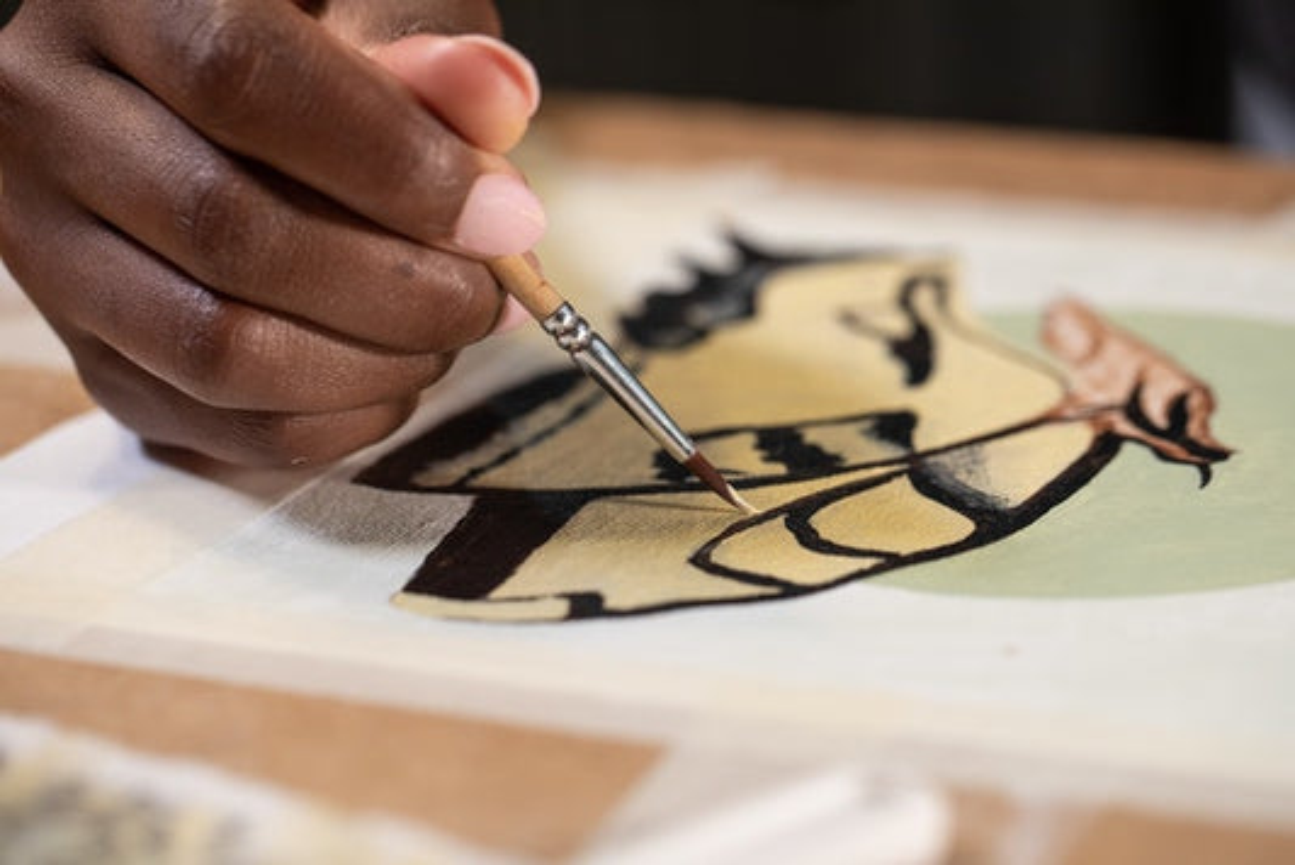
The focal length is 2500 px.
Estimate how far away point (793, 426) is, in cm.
39.2
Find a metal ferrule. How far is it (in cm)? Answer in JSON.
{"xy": [615, 380], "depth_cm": 34.9}
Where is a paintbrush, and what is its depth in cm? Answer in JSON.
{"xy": [606, 370], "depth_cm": 34.8}
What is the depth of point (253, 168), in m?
0.333
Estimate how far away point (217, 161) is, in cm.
33.2
